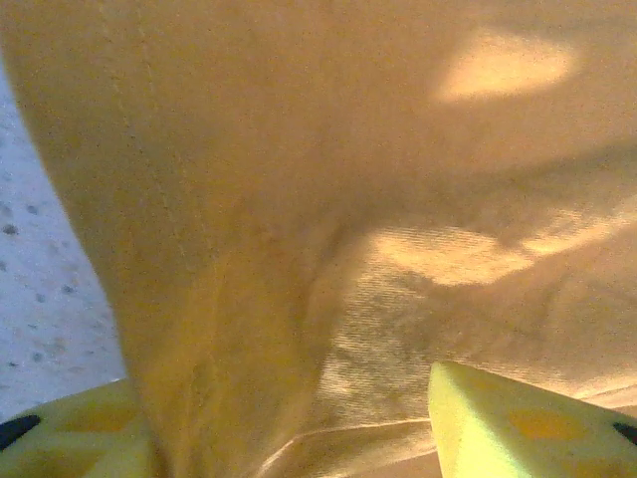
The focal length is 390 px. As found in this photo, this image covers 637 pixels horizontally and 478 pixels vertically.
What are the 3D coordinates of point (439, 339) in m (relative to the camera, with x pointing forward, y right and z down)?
(0.110, 0.035, 0.029)

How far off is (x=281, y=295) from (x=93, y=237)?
45 millimetres

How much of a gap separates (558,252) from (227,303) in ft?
0.319

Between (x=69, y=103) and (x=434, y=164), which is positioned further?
(x=434, y=164)

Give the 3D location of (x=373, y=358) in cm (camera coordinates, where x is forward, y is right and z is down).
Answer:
(10.6, 1.5, 3.3)

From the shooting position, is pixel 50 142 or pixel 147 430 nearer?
pixel 147 430

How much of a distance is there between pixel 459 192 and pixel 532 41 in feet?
0.143

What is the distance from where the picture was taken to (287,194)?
0.095 meters

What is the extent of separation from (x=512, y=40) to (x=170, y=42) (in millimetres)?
85

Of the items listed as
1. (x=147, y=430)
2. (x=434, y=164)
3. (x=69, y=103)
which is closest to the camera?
(x=147, y=430)

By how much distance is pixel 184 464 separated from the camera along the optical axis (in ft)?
0.238

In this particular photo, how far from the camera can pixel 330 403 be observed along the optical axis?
10.6 cm

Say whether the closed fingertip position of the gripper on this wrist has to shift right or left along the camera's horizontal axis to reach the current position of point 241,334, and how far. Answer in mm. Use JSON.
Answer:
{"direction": "left", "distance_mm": 20}

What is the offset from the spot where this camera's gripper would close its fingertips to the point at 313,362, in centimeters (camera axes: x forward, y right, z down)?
(1.0, -0.3, -0.1)

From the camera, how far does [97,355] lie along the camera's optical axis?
0.307 feet

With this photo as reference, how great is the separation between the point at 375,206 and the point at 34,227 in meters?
0.080

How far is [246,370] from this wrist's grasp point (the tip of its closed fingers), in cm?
2.0

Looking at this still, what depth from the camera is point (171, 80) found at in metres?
0.085

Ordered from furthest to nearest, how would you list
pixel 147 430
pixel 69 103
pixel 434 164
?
pixel 434 164
pixel 69 103
pixel 147 430

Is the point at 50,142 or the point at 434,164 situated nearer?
the point at 50,142

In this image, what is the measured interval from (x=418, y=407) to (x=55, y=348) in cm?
9.7

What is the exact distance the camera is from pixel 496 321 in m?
0.113

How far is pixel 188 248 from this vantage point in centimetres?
9.0

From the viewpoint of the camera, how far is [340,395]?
4.18 inches

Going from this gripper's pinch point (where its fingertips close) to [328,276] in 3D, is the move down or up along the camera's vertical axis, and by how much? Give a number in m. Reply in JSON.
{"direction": "up", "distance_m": 0.024}

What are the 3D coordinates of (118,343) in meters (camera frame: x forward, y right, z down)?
(0.093, -0.048, 0.025)

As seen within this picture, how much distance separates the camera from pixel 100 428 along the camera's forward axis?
0.065m
